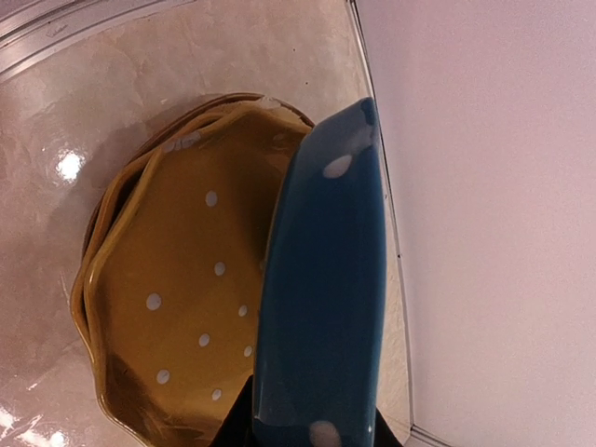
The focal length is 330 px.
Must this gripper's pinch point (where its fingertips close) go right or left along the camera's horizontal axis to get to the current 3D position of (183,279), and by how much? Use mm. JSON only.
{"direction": "left", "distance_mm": 52}

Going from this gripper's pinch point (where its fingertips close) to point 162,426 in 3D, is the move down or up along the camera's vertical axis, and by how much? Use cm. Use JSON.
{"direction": "down", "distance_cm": 4.5}

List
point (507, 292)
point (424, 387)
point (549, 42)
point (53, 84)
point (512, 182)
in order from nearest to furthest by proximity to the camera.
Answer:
point (53, 84), point (549, 42), point (512, 182), point (507, 292), point (424, 387)

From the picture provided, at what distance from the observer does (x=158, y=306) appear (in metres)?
0.128

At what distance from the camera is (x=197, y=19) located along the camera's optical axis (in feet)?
0.538

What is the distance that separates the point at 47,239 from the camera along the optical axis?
132 mm

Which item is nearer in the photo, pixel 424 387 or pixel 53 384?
pixel 53 384

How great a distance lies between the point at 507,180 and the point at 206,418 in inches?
12.87

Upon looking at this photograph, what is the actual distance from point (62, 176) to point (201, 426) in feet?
0.489

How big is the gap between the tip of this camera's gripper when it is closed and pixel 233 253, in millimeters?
84

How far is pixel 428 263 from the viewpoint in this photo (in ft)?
1.428

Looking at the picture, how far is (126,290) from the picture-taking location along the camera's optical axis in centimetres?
11.3

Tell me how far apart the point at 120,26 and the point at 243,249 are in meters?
0.138

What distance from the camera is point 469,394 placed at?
55.9 centimetres

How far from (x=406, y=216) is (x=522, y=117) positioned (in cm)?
20.8

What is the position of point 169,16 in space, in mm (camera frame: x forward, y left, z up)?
(151, 74, 118)

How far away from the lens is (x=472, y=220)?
0.343m

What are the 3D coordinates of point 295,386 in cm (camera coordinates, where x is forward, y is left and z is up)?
(6.3, 0.1, -3.4)

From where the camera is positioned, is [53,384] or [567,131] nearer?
[53,384]

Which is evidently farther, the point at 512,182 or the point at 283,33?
the point at 512,182

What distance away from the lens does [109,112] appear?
5.65 inches

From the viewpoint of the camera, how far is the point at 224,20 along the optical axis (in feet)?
0.579

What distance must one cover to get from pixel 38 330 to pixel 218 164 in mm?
134

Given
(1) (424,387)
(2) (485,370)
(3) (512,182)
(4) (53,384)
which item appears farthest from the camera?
(1) (424,387)

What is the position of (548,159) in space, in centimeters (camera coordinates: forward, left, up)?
(23.9, -22.9, 5.9)

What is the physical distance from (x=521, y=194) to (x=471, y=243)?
10.0cm

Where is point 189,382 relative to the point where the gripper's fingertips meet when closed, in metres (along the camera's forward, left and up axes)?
(0.050, 0.055, -0.027)
